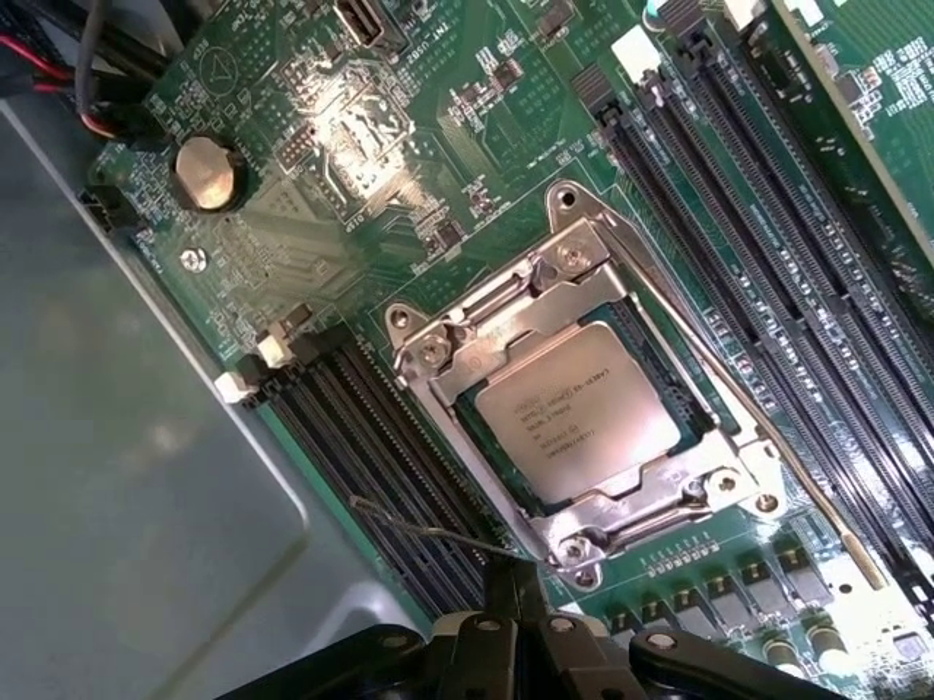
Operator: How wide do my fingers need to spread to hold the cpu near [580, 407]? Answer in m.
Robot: 0.043
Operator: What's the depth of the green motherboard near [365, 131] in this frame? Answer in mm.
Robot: 154
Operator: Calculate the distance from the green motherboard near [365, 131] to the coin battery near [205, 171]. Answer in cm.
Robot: 5.0
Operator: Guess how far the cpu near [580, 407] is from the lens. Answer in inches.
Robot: 5.9
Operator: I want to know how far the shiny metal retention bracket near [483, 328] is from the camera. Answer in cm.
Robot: 15.4
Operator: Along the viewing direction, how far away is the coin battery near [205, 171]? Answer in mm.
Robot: 165
